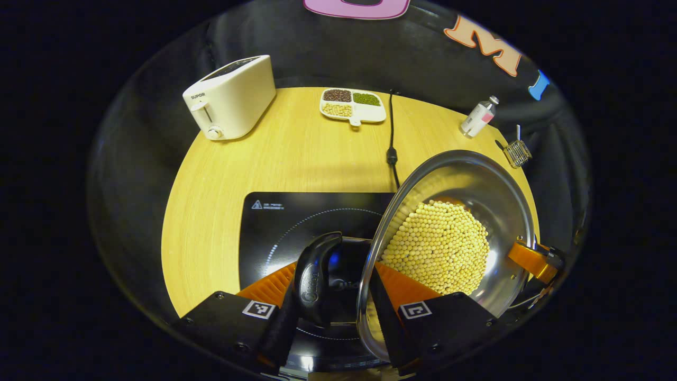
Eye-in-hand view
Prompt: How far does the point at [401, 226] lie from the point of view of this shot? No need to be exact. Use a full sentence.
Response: Relative to the camera, the point at [401, 226] sits at a depth of 18 centimetres.

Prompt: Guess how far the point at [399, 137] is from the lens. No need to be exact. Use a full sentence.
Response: Looking through the camera, the point at [399, 137] is about 34 centimetres away.

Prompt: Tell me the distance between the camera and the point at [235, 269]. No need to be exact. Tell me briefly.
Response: The point at [235, 269] sits 20 centimetres from the camera.

